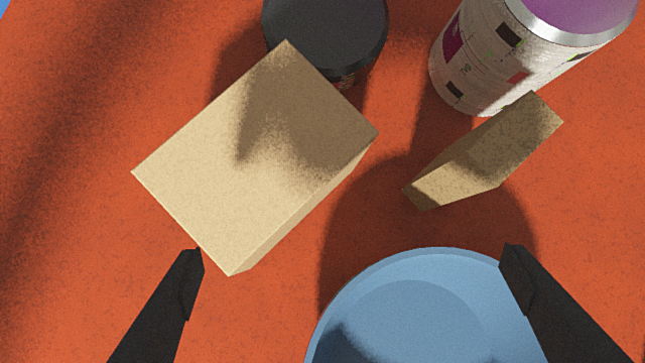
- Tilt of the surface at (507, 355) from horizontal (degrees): 64
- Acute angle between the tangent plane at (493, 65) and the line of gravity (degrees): 0
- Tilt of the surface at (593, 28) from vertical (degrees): 88
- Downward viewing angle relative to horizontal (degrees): 79
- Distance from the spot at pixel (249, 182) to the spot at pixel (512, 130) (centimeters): 11.9
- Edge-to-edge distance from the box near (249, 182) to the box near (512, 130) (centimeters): 3.6
